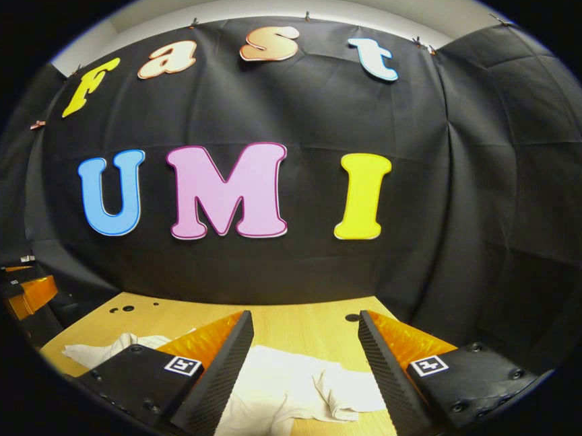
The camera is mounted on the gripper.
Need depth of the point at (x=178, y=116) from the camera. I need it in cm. 61.5 cm
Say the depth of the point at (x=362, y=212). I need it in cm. 70.6 cm
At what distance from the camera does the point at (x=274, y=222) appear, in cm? 67.8 cm
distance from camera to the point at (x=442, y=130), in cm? 69.1 cm
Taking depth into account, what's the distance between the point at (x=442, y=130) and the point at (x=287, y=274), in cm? 93.6 cm
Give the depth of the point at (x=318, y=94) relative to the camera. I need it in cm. 64.2 cm
